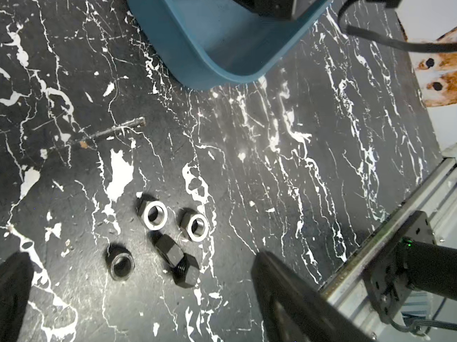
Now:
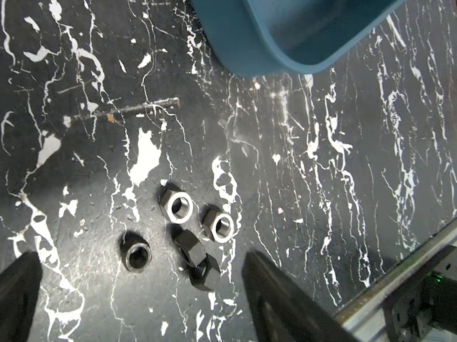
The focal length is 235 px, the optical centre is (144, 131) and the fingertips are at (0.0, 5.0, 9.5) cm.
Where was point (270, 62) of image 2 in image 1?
[214, 77]
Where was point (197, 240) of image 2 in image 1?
[174, 243]
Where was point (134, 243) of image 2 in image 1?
[117, 254]
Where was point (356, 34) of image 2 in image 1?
[286, 43]
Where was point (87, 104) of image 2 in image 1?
[60, 135]
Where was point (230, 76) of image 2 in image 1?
[189, 91]
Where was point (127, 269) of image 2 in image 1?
[113, 279]
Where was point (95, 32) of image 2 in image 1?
[61, 71]
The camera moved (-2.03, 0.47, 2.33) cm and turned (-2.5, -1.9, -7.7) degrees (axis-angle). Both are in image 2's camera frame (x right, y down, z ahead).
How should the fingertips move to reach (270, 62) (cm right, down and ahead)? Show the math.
Same point in image 1: (214, 77)
Lens distortion: small
With the camera's turn undone = (214, 77) rotated by (2.5, 1.9, 7.7) degrees = (231, 76)
Parallax in x = 231 - 270 = -39 px
Pixels from centre = 231 - 144 = 87 px
Depth = (focal length * move right - pixels from centre * move ahead) / parallax = (235 * (-2.03) - 87 * 2.33) / (-39) = (-477.05 - 202.71) / (-39) = -679.76 / (-39) = 17.4 cm
Right of the camera ~ 9.4 cm
Down from the camera ~ -4.8 cm
Offset = (right, down, depth) - fingertips = (9.4, -4.8, 17.4) - (0.0, 5.0, 9.5) = (9.4, -9.8, 7.9) cm
If I closed now, would that point be between the fingertips? no
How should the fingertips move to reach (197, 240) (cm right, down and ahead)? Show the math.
Same point in image 1: (174, 243)
Lens distortion: small
With the camera's turn undone = (174, 243) rotated by (2.5, 1.9, 7.7) degrees = (167, 235)
Parallax in x = 167 - 197 = -30 px
Pixels from centre = 167 - 144 = 23 px
Depth = (focal length * move right - pixels from centre * move ahead) / parallax = (235 * (-2.03) - 23 * 2.33) / (-30) = (-477.05 - 53.59) / (-30) = -530.64 / (-30) = 17.7 cm
Right of the camera ~ 4.0 cm
Down from the camera ~ 7.7 cm
Offset = (right, down, depth) - fingertips = (4.0, 7.7, 17.7) - (0.0, 5.0, 9.5) = (4.0, 2.7, 8.2) cm
If I closed now, would that point be between the fingertips? no
